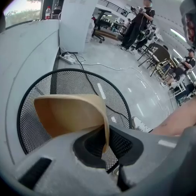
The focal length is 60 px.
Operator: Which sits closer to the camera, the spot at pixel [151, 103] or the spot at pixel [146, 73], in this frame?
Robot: the spot at pixel [151, 103]
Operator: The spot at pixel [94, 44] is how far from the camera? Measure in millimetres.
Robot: 892 millimeters
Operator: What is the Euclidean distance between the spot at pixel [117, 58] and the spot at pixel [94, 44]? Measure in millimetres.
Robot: 544 millimeters
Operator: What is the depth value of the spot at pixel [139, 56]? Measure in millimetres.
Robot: 1655 millimeters
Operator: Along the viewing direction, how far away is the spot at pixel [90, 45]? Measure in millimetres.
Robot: 836 millimeters
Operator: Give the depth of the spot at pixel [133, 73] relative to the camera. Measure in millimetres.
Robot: 746 millimeters
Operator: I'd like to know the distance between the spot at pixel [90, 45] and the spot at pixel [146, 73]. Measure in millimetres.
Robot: 1283 millimeters
